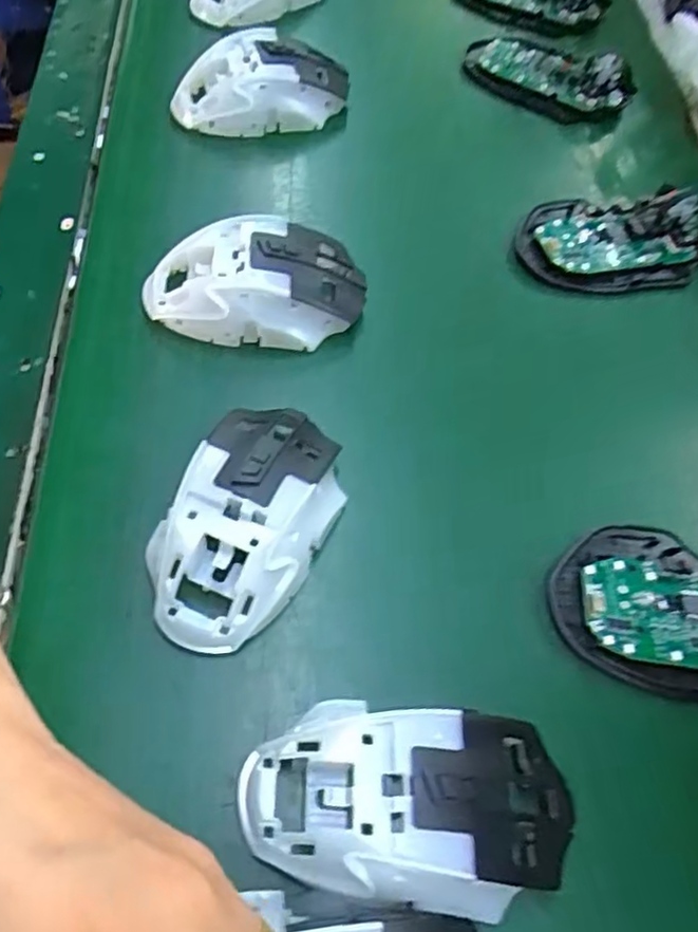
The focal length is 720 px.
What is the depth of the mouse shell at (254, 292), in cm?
37.8
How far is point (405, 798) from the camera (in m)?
0.238
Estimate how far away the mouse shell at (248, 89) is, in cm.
46.9
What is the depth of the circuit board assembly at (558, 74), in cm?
50.0
